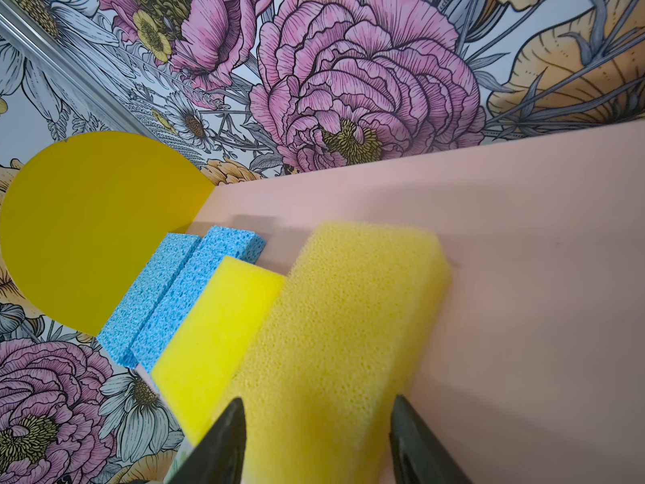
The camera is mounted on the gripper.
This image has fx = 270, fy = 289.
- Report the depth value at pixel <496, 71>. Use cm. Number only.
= 28.7
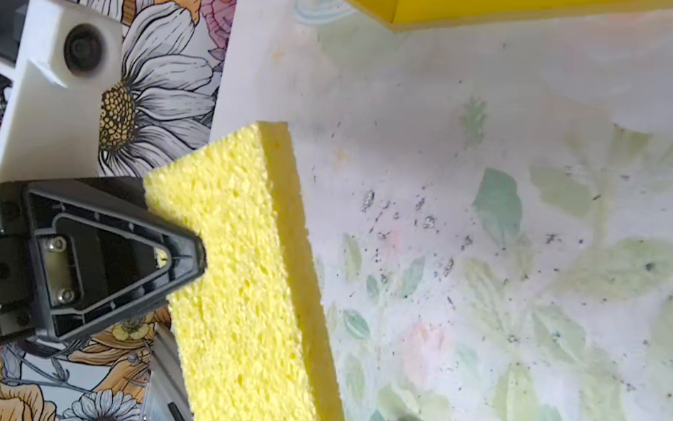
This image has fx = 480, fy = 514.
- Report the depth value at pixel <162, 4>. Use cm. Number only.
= 67.9
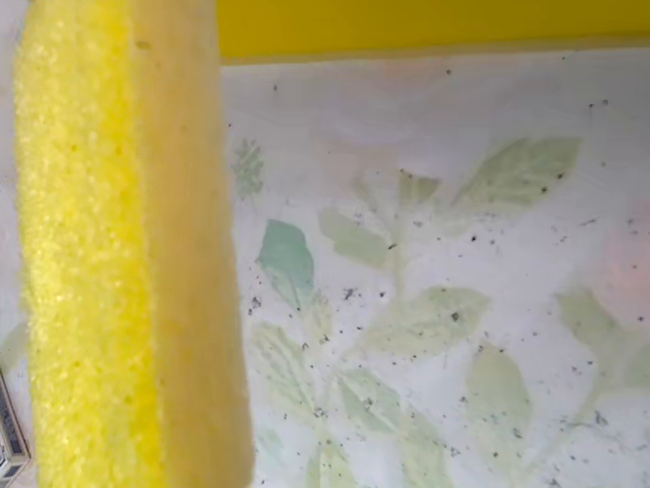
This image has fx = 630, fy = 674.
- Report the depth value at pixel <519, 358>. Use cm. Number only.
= 28.8
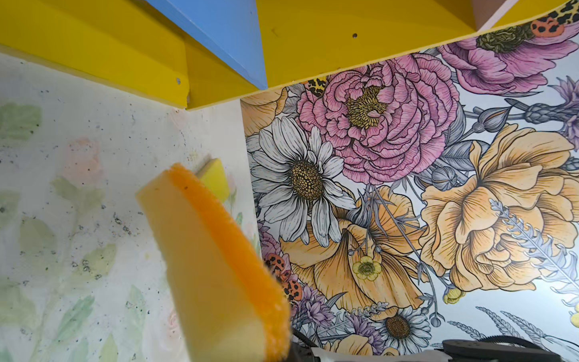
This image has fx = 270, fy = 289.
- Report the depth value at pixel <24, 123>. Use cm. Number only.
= 18.7
